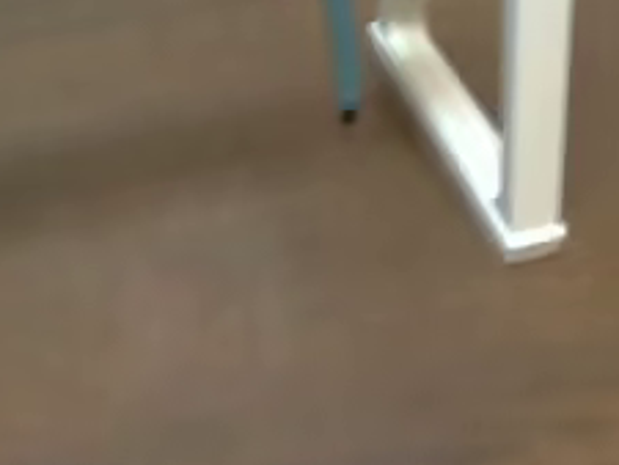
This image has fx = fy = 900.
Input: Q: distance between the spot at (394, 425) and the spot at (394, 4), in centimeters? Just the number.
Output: 22.4
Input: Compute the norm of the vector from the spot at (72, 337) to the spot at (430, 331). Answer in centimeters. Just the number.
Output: 14.0
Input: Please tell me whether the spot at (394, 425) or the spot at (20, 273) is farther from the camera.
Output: spot at (20, 273)
